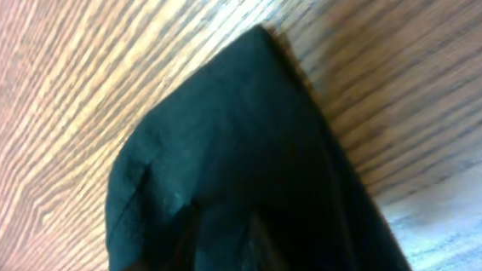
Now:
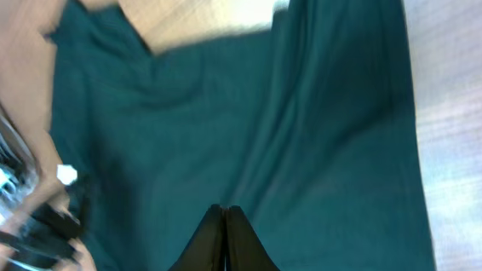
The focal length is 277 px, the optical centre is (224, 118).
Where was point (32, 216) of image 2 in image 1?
out of view
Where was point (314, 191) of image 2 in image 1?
out of view
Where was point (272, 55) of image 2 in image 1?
out of view
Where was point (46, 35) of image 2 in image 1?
out of view
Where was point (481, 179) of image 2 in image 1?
out of view
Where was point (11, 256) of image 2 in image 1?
out of view
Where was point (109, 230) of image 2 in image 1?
out of view
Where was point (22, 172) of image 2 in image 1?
out of view
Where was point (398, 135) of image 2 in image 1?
out of view
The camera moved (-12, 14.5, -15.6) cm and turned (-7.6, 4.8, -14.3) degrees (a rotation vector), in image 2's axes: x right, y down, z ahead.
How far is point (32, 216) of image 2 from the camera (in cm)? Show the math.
Same point in image 1: out of view, so can't triangulate
Depth by eye ≈ 32.0 cm
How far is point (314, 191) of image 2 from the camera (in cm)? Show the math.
Same point in image 1: out of view, so can't triangulate
Depth by eye ≈ 33.4 cm
